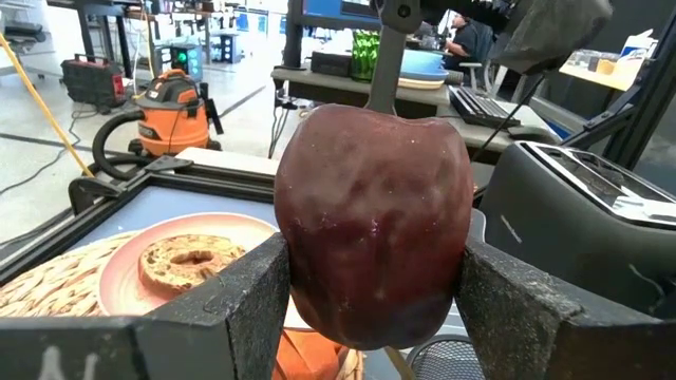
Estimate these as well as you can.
[INFO] gap fingertips the pink plate at (126, 277): 0.344 metres
[INFO] gap fingertips the browned round bread at (190, 259): 0.334 metres
